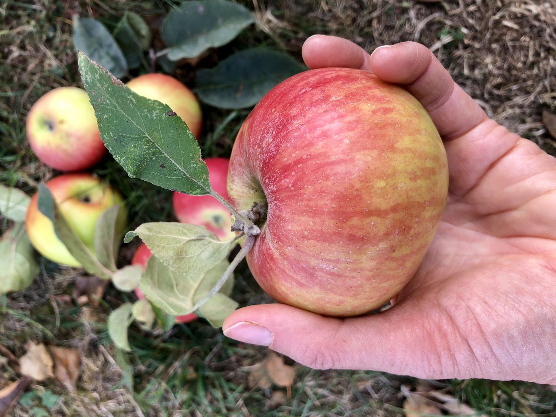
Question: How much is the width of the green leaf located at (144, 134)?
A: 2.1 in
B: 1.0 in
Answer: B

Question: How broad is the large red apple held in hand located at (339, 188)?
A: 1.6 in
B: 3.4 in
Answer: B

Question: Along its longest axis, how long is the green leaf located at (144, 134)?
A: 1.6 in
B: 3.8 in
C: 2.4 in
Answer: C

